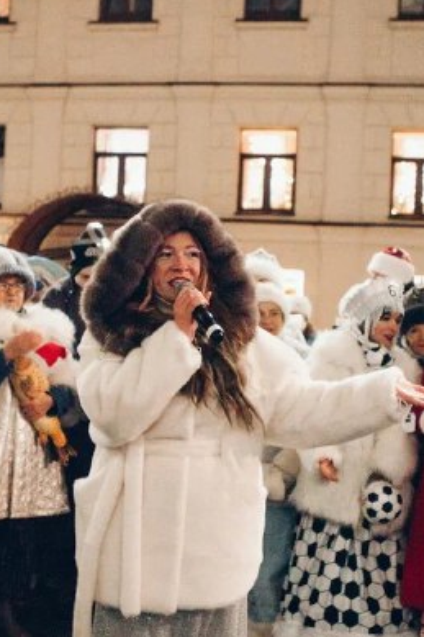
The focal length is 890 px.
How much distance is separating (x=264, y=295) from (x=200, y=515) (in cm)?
300

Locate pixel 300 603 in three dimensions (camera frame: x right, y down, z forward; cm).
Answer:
(49, 157, 491)

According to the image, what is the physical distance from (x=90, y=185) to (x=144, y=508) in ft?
42.2

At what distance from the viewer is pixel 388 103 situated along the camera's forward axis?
14682mm

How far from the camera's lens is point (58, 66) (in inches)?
607

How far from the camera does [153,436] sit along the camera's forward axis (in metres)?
2.92

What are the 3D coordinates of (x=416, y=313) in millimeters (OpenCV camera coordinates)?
(1222, -28, 5381)

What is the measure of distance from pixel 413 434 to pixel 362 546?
27.4 inches

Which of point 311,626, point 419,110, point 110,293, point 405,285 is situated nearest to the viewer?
point 110,293

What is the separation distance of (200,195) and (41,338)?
34.4 ft

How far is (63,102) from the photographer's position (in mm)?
15350

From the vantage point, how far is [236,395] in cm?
296

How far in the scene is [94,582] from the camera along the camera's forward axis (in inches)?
115

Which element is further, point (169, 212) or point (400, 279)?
point (400, 279)

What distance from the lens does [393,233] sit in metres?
14.7

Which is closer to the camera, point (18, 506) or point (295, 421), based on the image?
point (295, 421)

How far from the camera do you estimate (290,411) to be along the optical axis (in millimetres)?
3064

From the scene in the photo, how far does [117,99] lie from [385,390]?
13.1 metres

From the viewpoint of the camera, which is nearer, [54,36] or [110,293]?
[110,293]

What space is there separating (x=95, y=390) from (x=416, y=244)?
40.4 ft

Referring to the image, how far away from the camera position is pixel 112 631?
2967 millimetres

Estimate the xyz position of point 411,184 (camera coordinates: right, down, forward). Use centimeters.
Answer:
(330, -222, 1491)

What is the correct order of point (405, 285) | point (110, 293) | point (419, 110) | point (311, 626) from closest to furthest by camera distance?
point (110, 293), point (311, 626), point (405, 285), point (419, 110)
